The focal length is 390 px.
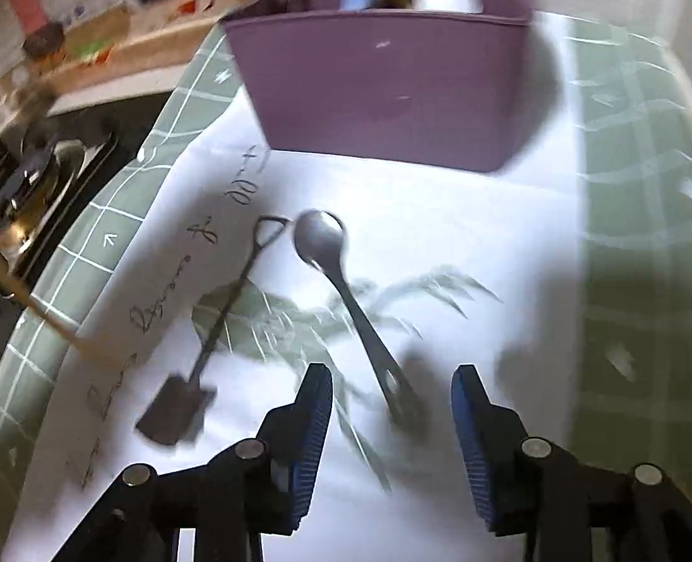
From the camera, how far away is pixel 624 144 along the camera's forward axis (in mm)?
192

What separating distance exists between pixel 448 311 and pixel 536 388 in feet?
0.187

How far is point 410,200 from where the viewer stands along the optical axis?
0.741 feet

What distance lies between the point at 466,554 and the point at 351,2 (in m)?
0.293

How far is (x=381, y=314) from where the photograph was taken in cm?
19.2

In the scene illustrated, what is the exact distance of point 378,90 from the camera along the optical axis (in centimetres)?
20.0

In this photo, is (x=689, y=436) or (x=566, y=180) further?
(x=566, y=180)

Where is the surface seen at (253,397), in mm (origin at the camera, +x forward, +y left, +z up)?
(181, 46, -57)

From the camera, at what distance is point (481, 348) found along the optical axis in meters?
0.172

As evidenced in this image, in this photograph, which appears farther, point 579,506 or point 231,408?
point 231,408

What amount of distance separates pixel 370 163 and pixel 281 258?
0.087 metres

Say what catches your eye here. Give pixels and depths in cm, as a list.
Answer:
- small dark shovel-shaped spoon (174, 410): 18.3 cm
- grey metal spoon (352, 313): 19.5 cm

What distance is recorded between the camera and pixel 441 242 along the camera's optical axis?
207 mm

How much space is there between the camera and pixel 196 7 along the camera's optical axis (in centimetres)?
35.8

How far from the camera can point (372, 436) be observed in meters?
0.161

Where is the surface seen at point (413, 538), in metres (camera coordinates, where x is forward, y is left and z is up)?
(0.133, -0.025, -0.107)

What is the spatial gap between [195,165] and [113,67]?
1.280 ft

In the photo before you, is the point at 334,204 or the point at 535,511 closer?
the point at 535,511
